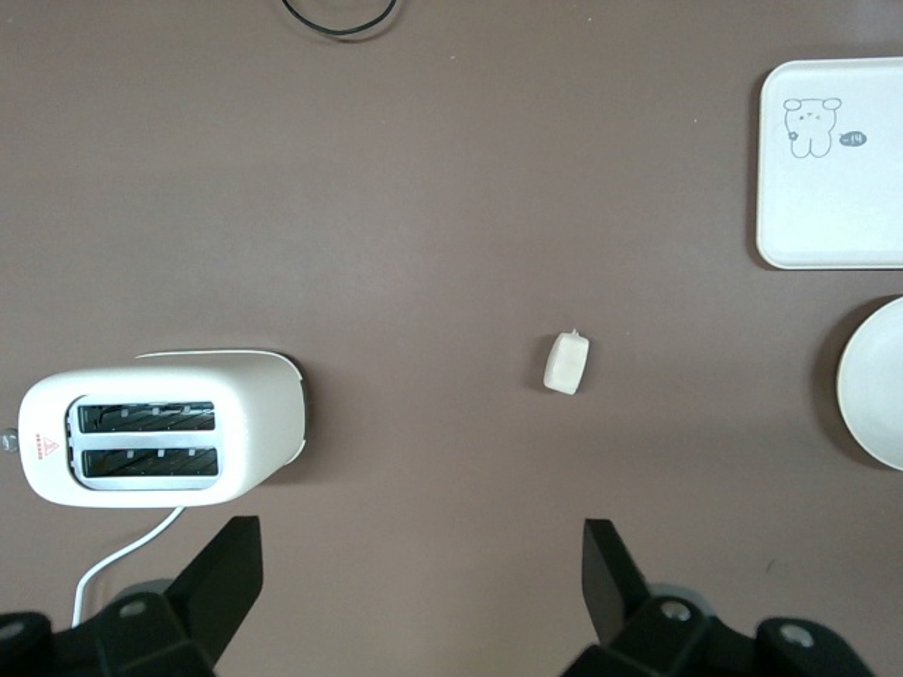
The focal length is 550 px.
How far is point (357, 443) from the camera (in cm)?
64.3
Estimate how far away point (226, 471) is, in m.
0.494
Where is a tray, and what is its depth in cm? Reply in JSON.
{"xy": [835, 169], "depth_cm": 58.9}
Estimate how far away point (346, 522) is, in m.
0.650
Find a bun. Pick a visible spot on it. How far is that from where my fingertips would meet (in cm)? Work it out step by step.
Where the fingertips would meet: at (421, 551), depth ≈ 16.4 cm
Bun: at (567, 364), depth ≈ 58.5 cm
Ahead = object depth - fingertip depth = 58.5 - 16.4 = 42.1 cm
Right of the fingertips ≈ 13.0 cm
Down from the fingertips ≈ -4.1 cm
Straight-line distance = √(ahead² + right² + down²) = √(42.1² + 13.0² + (-4.1)²) = 44.3 cm
